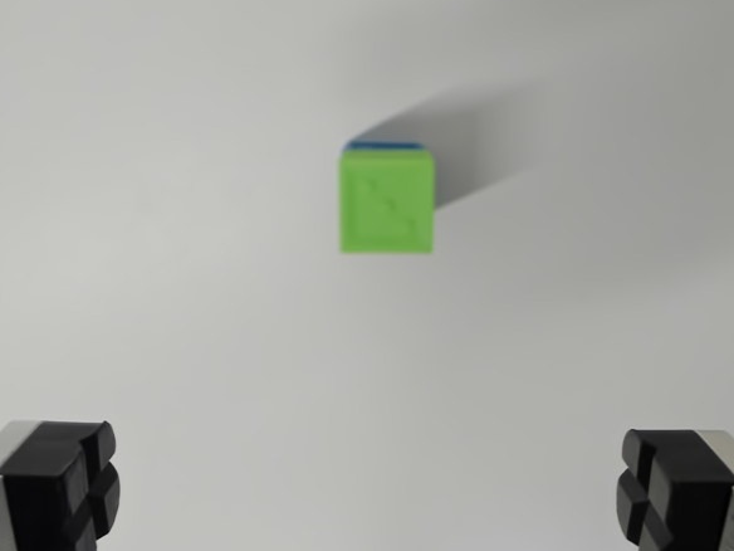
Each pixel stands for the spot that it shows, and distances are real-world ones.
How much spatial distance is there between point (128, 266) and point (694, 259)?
42.0cm

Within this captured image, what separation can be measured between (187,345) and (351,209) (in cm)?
21.3

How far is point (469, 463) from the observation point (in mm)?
521

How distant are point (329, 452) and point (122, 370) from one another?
17.7cm

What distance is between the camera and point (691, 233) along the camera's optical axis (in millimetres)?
461

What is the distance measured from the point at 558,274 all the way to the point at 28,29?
40.9cm

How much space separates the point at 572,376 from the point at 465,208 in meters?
0.16

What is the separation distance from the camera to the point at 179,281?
0.49m

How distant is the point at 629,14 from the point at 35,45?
1.311 ft

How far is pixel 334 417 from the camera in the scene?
1.686 feet

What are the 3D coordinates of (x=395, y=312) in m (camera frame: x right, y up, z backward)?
(0.022, -0.028, -0.487)

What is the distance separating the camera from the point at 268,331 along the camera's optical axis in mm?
495

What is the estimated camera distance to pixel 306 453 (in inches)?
20.65

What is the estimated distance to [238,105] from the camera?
1.467 feet

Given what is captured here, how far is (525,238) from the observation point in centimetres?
46.6

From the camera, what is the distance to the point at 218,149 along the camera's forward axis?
45.6 centimetres

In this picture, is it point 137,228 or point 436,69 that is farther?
point 137,228

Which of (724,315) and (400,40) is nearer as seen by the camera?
(400,40)

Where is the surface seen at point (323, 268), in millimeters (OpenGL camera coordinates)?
(-33, 5, -479)

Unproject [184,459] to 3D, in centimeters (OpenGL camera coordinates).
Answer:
(-15.0, -15.1, -52.9)
